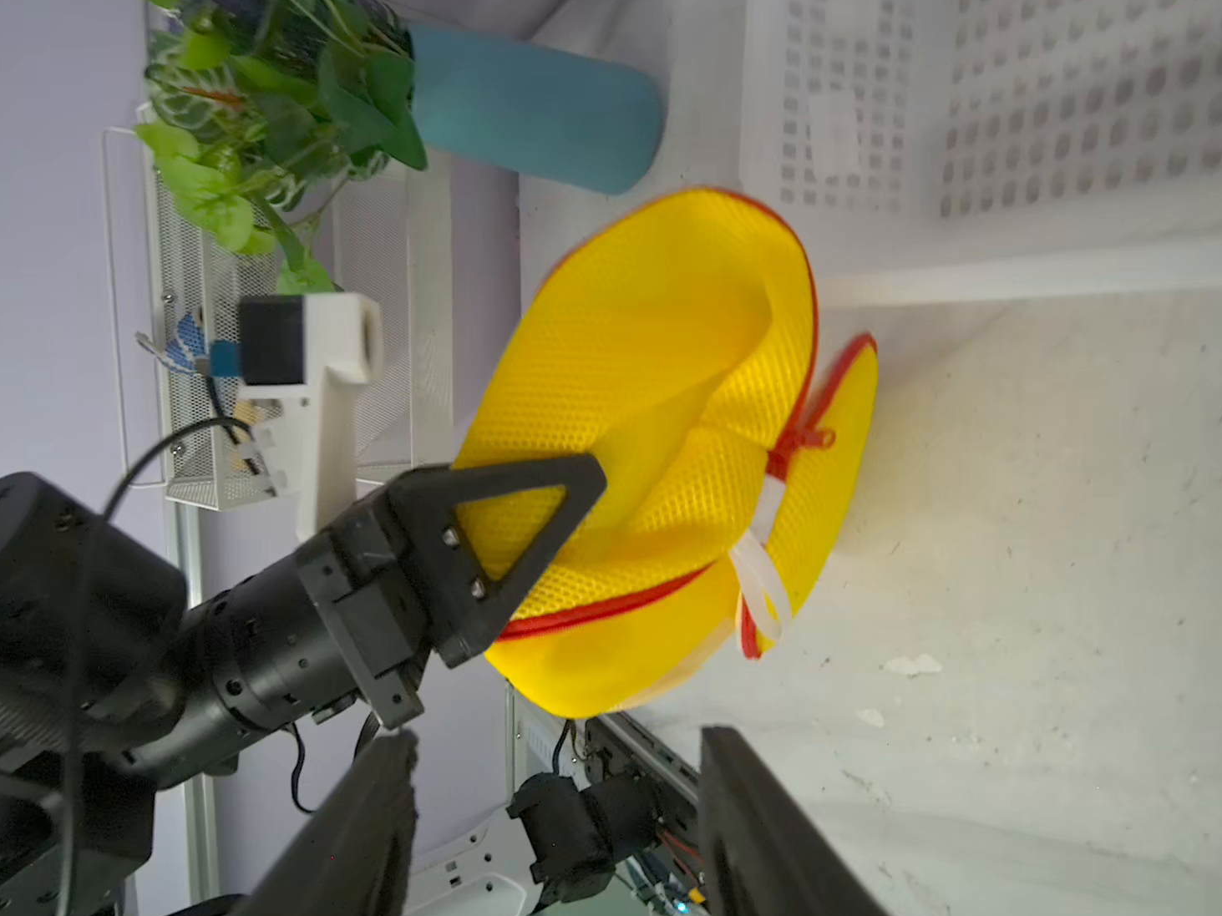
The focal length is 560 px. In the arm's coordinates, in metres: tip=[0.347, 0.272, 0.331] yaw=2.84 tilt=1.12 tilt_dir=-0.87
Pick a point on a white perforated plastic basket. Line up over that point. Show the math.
White perforated plastic basket: pixel (1022, 123)
Spot straight below the gripper: (1150, 585)
Error right in the image ≈ -0.032 m
Error up in the image ≈ 0.205 m
Image right, in the arm's axes = (cos(yaw), sin(yaw)) = (cos(2.84), sin(2.84)) = (-0.955, 0.297)
Image up, in the arm's axes = (-sin(yaw), cos(yaw)) = (-0.297, -0.955)
Move = error right × image right + error up × image up = -0.032 × (-0.955, 0.297) + 0.205 × (-0.297, -0.955) = (-0.030, -0.205) m
New position = tip + move = (0.347, 0.272) + (-0.030, -0.205) = (0.317, 0.067) m
Length of the move = √((-0.030)² + (-0.205)²) = 0.207 m
Lined up already (within 0.02 m)? 0.207 ≥ 0.02, so no
